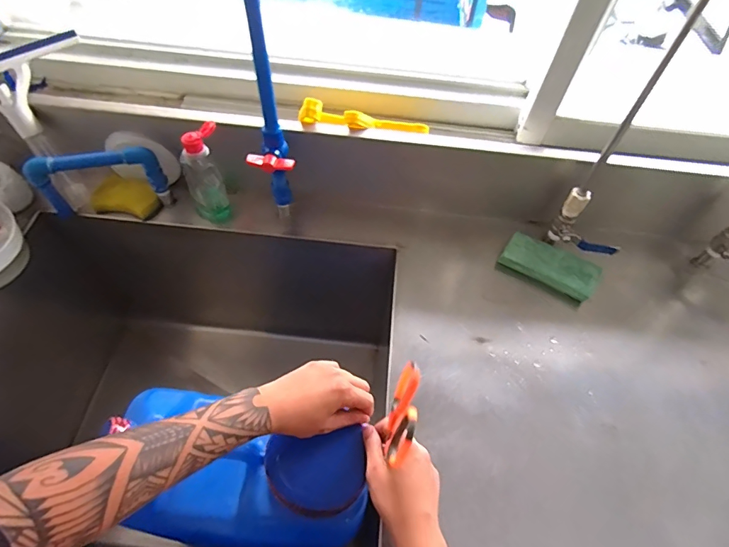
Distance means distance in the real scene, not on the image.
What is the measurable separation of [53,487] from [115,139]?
0.53 meters

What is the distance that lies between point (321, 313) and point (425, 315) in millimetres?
376

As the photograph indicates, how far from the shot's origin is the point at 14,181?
2.224 ft

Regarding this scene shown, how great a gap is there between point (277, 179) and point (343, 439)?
0.40 m

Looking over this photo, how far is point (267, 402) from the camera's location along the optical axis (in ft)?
1.48

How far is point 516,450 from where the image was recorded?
56.1cm

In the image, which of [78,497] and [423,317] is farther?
[423,317]

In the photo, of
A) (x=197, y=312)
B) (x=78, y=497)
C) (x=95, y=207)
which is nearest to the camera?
(x=78, y=497)

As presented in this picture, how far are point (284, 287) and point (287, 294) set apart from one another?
1.8 centimetres

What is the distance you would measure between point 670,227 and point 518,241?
0.969 feet

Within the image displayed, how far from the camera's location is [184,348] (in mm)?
993

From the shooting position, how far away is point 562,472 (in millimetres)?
540

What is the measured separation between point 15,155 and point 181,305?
398 mm

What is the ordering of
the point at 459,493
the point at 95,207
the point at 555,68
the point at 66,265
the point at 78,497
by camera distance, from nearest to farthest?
the point at 78,497
the point at 459,493
the point at 555,68
the point at 95,207
the point at 66,265

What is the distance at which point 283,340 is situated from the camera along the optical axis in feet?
3.32

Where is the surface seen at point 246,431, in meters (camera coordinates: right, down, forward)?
(-0.116, 0.155, 0.429)

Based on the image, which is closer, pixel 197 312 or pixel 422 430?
pixel 422 430

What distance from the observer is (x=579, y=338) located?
2.140 feet

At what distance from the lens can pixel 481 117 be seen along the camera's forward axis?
2.437ft

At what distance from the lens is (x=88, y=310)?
0.87m

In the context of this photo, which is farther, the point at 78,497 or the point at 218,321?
the point at 218,321

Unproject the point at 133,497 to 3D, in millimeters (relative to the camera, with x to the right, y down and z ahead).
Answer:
(-191, 185, 363)

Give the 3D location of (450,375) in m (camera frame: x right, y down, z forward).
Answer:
(0.122, 0.142, 0.607)
